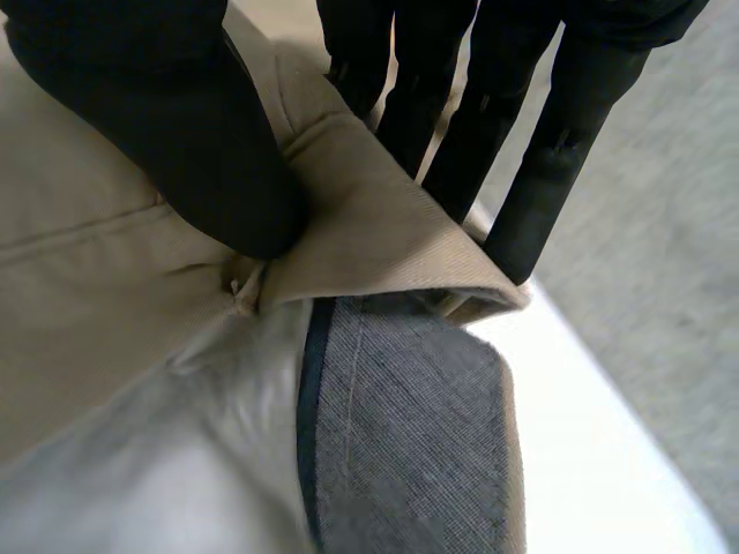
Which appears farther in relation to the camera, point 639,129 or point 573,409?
point 639,129

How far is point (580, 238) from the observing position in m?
0.539

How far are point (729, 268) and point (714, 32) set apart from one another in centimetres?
23.7

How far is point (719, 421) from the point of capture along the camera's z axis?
1.681 feet

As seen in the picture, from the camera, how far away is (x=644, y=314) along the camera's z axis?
1.718 feet

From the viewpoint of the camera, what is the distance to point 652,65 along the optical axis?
0.468 metres

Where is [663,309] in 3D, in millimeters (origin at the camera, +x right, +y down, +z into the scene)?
(340, 42, 514)

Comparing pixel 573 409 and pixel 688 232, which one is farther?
pixel 688 232

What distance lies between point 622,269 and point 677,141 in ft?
0.482

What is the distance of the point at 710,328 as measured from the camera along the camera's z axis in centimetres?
49.8

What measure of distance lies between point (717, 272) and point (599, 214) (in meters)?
0.133

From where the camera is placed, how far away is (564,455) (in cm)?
35.0

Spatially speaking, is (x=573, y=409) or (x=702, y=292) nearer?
(x=573, y=409)

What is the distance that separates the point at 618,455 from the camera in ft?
1.388

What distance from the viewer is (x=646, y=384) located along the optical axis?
0.538 metres

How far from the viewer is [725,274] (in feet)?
1.578

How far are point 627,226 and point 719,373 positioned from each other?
0.192 metres

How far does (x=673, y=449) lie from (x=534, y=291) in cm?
26.0

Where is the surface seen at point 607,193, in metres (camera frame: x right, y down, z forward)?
(0.276, -0.091, 0.515)

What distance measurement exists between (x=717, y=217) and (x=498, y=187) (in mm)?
232

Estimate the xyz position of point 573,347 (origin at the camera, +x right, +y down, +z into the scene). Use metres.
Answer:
(0.231, 0.083, 0.505)
